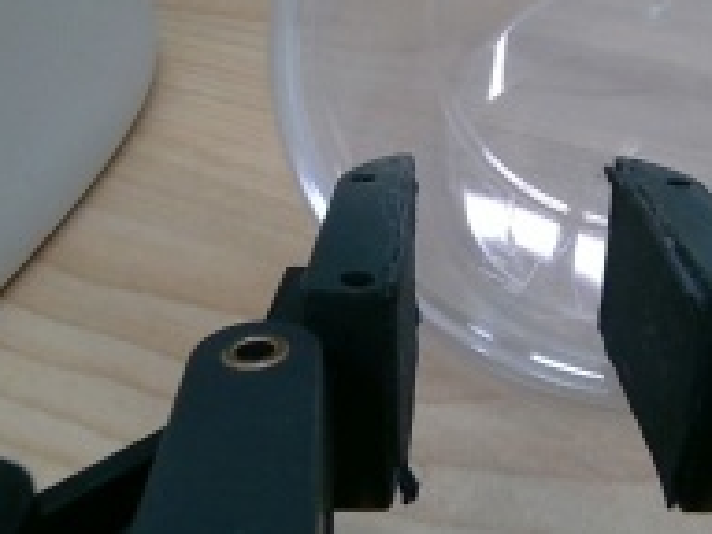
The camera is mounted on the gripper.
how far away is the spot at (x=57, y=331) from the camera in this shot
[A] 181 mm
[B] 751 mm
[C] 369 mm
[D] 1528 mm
A
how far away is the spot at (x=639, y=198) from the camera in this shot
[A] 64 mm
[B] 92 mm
B
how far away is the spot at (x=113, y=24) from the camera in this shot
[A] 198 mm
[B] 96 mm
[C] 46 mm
A
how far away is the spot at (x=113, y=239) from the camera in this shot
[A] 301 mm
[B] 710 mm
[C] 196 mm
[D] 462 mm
C
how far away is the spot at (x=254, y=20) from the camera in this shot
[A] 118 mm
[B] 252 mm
B
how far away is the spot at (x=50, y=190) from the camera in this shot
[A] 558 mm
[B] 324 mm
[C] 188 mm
C
